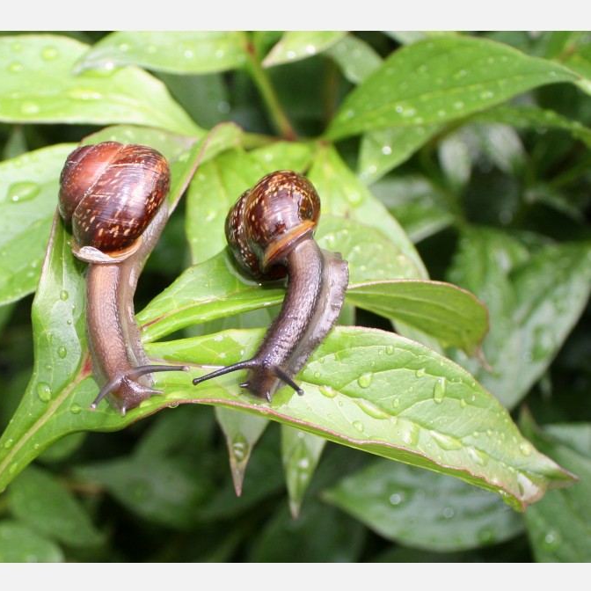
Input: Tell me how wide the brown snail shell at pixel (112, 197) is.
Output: 0.017 meters
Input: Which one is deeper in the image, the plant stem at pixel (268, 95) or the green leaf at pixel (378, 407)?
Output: the plant stem
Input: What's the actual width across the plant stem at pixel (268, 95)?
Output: 0.003 meters
